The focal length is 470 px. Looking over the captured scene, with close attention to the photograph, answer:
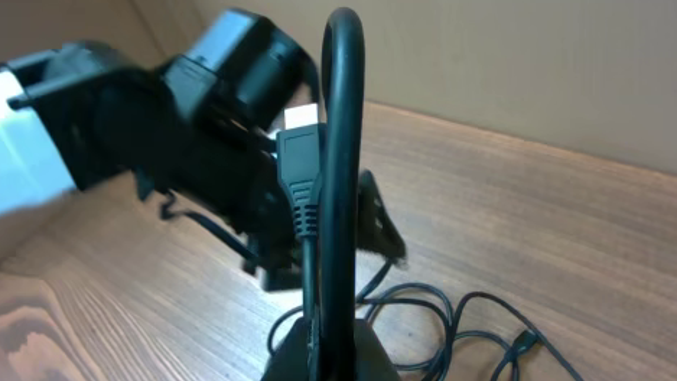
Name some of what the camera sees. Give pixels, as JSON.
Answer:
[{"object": "raised cable", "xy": [342, 98]}]

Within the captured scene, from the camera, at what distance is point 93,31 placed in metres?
0.83

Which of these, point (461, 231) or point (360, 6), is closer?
point (461, 231)

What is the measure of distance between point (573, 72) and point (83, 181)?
0.53 meters

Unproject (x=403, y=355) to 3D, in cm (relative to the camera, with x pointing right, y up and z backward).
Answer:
(7.0, -17.7, -51.2)

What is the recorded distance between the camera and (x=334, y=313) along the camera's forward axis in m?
0.09

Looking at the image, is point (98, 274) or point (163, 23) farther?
point (163, 23)

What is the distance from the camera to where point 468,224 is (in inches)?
23.53

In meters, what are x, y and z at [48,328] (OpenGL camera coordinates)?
(-0.422, -0.200, -0.682)

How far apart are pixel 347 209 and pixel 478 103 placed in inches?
24.86

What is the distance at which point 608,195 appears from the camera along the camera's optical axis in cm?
56.7

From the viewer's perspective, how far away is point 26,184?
0.724 ft

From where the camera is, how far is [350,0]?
26.48 inches

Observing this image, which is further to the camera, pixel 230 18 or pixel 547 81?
pixel 547 81

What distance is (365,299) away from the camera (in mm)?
568

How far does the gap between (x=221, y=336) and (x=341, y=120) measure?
0.56 m

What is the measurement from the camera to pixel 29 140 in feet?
0.70

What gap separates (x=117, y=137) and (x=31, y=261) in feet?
2.32
